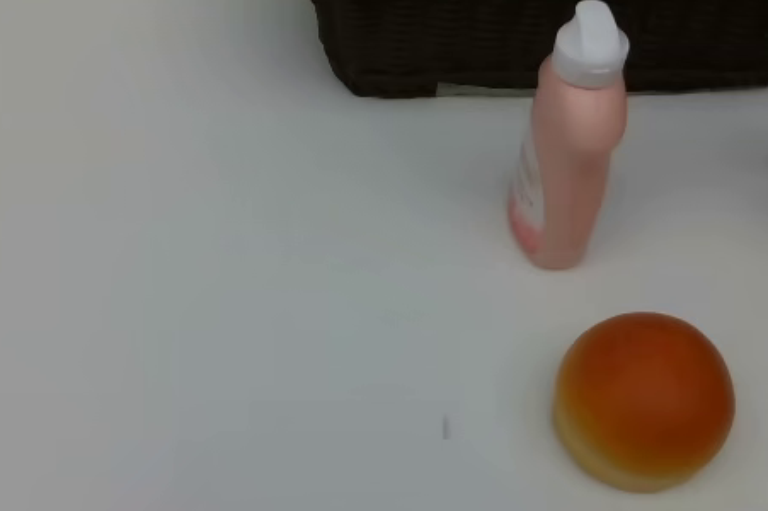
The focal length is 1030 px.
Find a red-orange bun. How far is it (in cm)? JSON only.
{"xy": [644, 399], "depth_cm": 38.6}
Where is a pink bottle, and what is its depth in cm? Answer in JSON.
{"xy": [567, 150], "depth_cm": 42.1}
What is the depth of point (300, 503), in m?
0.413
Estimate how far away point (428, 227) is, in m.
0.495
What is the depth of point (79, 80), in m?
0.547
